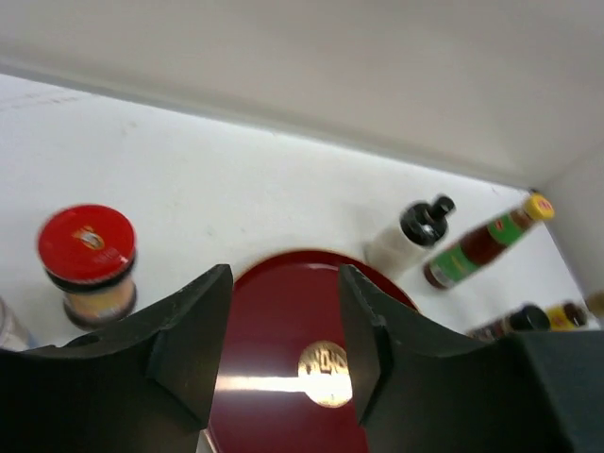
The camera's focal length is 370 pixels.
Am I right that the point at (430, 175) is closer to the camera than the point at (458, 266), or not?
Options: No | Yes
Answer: No
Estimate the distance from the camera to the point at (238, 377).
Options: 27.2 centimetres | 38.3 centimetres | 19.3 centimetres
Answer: 38.3 centimetres
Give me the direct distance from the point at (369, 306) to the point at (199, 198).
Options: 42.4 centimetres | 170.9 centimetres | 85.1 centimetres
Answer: 42.4 centimetres
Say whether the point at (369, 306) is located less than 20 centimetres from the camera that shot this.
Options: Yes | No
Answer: Yes
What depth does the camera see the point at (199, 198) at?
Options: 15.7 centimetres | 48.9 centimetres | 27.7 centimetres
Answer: 48.9 centimetres
